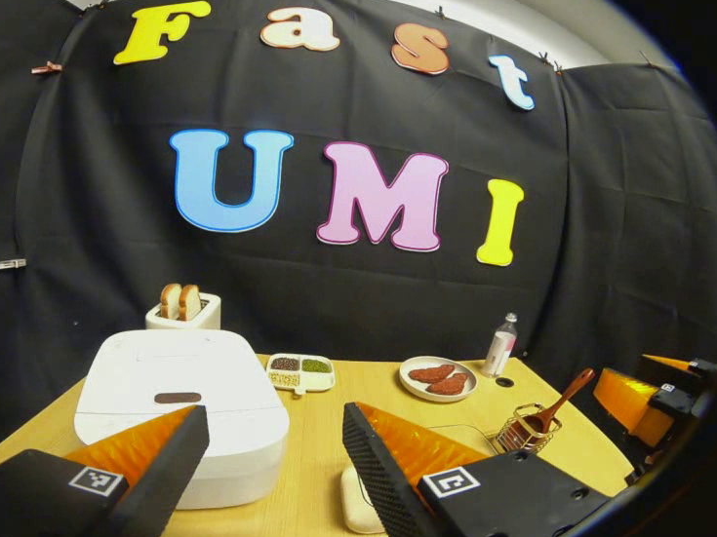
closer to camera (the surface at column 325, row 428 vs the small bottle seen at column 500, row 345) = surface at column 325, row 428
dist the surface at column 317, row 400 to the small bottle seen at column 500, row 345 (inches) = 19.8
distance between the surface at column 23, row 149 and the surface at column 470, row 456 (inches) = 44.5
farthest of the surface at column 470, row 456 and the surface at column 317, row 400 = surface at column 317, row 400
estimated depth of the surface at column 232, row 231 (inches) = 29.1
measured depth of the surface at column 23, row 149 (inches) = 16.8
the surface at column 281, row 397 z distance from camera (inches) = 22.2
